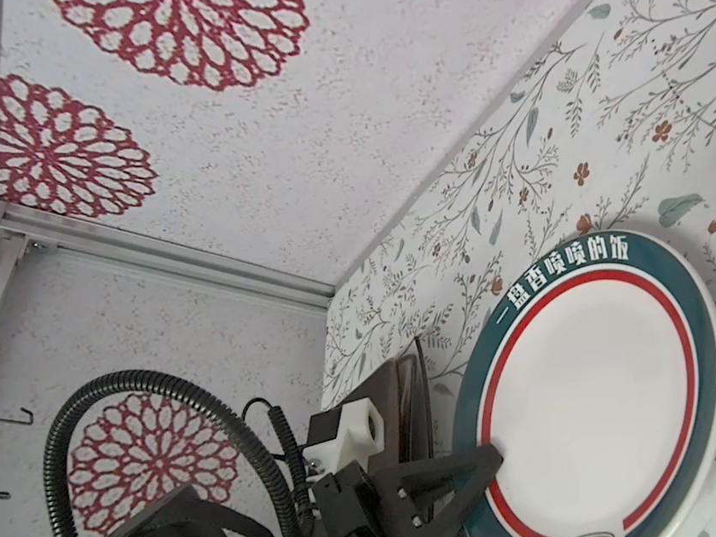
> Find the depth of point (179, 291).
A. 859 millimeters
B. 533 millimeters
A
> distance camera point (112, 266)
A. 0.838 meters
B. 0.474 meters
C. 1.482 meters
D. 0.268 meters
A
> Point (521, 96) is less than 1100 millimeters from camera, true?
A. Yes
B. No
A
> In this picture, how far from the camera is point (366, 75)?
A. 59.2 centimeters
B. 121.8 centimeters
A
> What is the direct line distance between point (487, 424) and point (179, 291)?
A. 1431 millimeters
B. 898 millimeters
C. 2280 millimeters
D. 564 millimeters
D
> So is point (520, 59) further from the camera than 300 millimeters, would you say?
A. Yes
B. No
A
